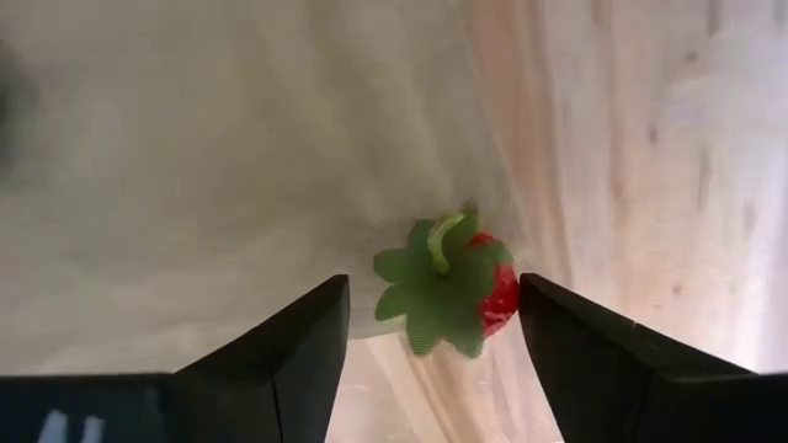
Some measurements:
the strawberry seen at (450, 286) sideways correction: 0.3 cm right
